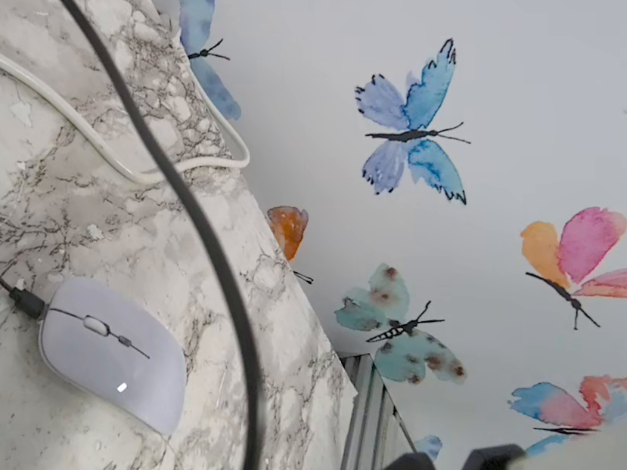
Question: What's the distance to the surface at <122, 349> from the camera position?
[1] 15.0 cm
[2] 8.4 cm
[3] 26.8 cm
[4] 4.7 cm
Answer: 3

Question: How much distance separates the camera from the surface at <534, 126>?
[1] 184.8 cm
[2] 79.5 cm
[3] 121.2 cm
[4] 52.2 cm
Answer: 4

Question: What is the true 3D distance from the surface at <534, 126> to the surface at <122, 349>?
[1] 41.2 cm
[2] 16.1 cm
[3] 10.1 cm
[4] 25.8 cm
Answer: 1

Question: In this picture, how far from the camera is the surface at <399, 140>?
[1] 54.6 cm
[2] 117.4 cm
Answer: 1

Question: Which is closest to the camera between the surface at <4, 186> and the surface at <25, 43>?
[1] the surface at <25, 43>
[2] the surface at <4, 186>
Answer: 2

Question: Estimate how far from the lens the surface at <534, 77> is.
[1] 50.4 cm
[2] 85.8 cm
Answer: 1

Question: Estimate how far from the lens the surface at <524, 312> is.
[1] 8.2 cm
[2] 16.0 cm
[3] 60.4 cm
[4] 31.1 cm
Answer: 3

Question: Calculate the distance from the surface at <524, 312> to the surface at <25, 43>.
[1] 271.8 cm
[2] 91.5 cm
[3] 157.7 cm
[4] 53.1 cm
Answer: 4

